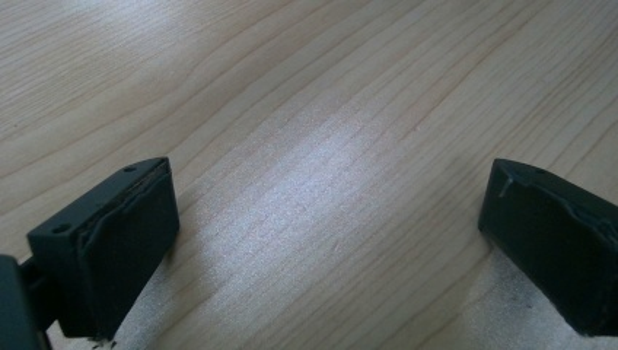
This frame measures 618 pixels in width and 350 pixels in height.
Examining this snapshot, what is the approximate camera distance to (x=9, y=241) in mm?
95

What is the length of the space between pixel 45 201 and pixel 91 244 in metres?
0.064

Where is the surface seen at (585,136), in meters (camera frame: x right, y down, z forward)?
(0.099, -0.014, 0.113)

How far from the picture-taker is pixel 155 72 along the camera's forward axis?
0.392ft

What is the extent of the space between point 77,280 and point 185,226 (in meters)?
0.044

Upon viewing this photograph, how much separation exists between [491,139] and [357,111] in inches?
1.90

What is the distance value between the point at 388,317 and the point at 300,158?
0.055 meters

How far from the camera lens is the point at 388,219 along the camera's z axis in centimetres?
10.0

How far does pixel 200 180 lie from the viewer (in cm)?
10.3

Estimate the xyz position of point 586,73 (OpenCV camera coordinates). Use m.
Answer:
(0.109, -0.040, 0.124)

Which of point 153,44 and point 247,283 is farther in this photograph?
point 153,44

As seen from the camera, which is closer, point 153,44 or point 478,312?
point 478,312

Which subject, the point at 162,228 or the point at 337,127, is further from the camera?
the point at 337,127

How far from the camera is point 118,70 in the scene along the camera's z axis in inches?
4.71

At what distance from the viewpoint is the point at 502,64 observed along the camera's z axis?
0.408 ft

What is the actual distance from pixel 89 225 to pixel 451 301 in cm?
9.2

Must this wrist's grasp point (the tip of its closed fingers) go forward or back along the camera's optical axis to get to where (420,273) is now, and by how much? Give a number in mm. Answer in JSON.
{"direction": "back", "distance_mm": 18}

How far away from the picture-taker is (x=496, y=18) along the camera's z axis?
134 millimetres

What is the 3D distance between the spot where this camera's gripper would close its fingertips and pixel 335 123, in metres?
0.020

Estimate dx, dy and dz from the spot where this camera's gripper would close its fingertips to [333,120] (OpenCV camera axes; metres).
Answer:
(-0.001, -0.022, 0.001)

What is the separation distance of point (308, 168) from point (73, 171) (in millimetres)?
77

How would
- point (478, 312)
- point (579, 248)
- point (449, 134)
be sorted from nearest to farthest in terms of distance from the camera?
point (579, 248) < point (478, 312) < point (449, 134)

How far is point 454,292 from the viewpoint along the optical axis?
0.301 feet

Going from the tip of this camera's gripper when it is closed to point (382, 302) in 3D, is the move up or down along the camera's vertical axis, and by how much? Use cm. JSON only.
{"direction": "down", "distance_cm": 3.5}

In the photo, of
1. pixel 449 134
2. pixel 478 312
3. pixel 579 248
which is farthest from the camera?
pixel 449 134

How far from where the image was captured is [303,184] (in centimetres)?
10.4

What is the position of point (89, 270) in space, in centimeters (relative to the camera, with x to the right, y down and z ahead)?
(-3.8, 1.7, 5.4)
